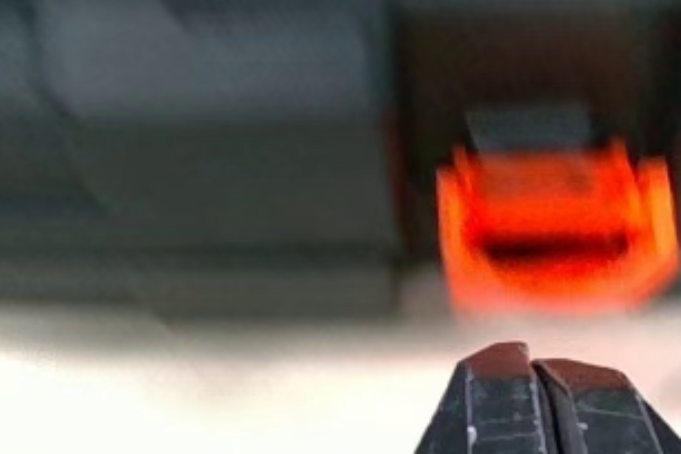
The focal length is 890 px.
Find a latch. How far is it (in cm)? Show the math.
Position in the image: (559, 228)
Endpoints: (438, 237), (676, 223)
Size in pixels = √((676 − 438)² + (237 − 223)²) = 238 px
True size ≈ 3.1 cm
Distance from the camera = focal length × true size ÷ size in pixels = 890 × 3.1 ÷ 238 = 11.6 cm
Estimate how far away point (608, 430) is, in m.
0.076
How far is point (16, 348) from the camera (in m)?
0.156
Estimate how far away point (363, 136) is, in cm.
10.5
